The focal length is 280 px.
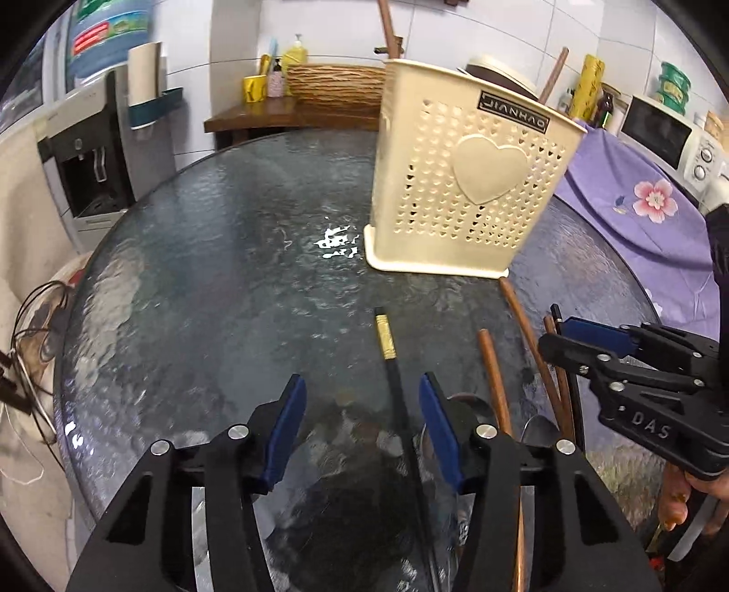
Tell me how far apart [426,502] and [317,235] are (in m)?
0.222

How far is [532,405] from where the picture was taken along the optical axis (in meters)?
0.157

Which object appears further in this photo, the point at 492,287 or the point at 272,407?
the point at 492,287

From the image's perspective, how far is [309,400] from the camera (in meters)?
0.148

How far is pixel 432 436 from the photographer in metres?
0.096

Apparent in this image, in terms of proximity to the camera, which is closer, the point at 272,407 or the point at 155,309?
the point at 272,407

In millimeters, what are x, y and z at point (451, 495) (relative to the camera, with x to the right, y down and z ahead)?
(47, 101, 119)

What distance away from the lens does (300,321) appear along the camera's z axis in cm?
18.2

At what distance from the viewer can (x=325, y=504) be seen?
112mm

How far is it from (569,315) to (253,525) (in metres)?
0.289

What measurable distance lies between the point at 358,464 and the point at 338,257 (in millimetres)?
158

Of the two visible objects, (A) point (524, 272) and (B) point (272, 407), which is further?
(A) point (524, 272)

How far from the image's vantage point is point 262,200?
27.8 cm

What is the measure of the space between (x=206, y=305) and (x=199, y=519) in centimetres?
14.3

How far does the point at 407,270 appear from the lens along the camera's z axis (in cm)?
22.1

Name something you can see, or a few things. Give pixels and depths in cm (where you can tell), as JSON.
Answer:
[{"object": "purple flowered cloth", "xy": [638, 196]}, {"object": "cream perforated utensil holder", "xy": [460, 182], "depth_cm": 16.2}, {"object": "woven basket", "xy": [333, 84], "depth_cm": 55.9}, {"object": "water dispenser", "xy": [87, 155]}, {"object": "gold band", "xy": [387, 346]}, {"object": "round glass table", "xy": [205, 273]}]

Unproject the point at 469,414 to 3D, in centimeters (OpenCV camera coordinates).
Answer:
(3.7, 3.8, 8.8)

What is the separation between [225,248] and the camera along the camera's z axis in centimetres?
22.1
